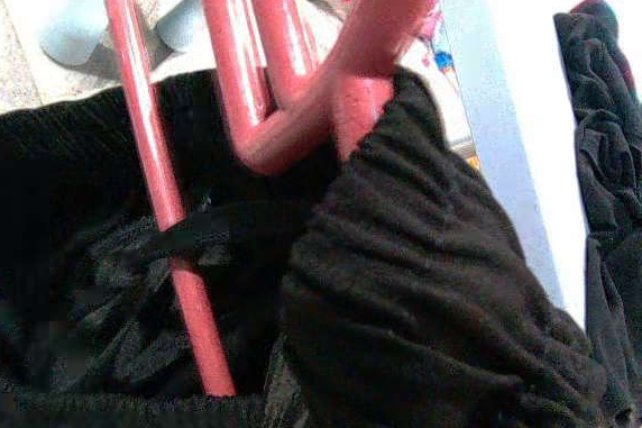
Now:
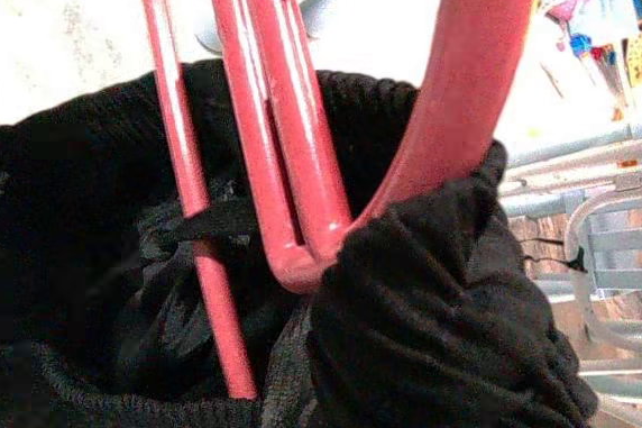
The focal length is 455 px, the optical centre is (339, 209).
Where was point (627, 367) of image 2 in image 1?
hidden
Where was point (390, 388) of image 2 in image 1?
on the gripper
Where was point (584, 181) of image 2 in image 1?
hidden
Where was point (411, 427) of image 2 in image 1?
on the gripper
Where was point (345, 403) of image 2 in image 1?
on the gripper
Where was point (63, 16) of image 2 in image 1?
out of view
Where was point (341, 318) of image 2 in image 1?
on the gripper
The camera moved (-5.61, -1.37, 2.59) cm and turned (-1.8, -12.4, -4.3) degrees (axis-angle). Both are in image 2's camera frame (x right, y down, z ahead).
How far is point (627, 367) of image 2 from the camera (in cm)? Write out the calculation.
Same point in image 1: hidden, so can't triangulate
Depth by eye ≈ 73.1 cm
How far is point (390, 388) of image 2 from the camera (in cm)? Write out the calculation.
Same point in image 1: it moves with the camera, so can't triangulate
Depth by eye ≈ 6.2 cm
